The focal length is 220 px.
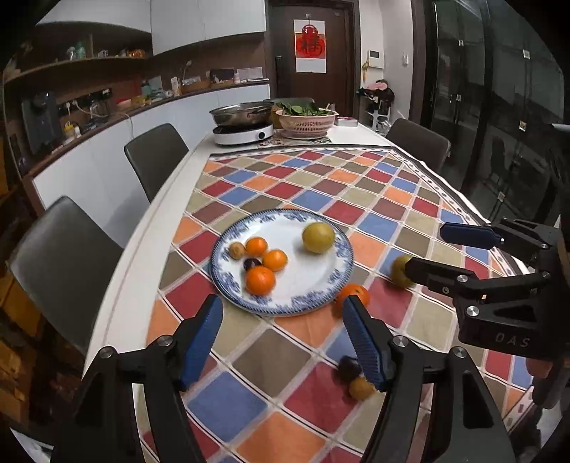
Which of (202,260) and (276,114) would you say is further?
(276,114)

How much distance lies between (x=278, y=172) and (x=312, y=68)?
2.06 m

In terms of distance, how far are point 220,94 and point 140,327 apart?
1922 millimetres

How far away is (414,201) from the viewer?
451mm

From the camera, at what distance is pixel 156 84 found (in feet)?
4.91

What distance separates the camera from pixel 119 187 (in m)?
0.89

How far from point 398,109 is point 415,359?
2.33m

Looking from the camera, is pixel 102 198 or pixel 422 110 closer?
pixel 102 198

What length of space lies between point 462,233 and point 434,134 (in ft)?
2.60

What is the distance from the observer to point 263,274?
0.27 meters

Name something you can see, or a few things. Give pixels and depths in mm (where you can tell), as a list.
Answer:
- yellow-green fruit [401,271]
- dark plum [348,369]: 190 mm
- small yellow fruit [361,388]: 171 mm

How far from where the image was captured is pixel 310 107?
82.7 cm

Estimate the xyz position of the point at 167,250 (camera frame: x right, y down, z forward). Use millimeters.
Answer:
(-211, 14, 363)

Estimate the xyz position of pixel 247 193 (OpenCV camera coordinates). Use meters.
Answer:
(-0.082, -0.111, 0.492)

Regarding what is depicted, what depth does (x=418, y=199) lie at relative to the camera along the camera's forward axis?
45.5 cm

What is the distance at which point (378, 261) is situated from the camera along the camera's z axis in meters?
0.32

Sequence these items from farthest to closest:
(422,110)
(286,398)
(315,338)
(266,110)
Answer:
(422,110)
(266,110)
(315,338)
(286,398)

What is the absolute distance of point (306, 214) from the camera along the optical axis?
39.7 cm
